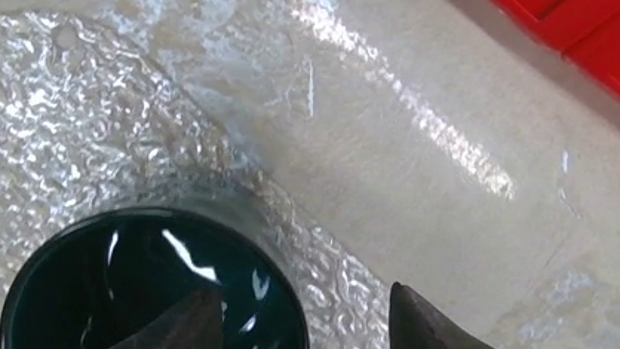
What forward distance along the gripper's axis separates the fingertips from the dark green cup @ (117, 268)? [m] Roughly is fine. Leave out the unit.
0.03

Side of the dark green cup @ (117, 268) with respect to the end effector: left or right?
left

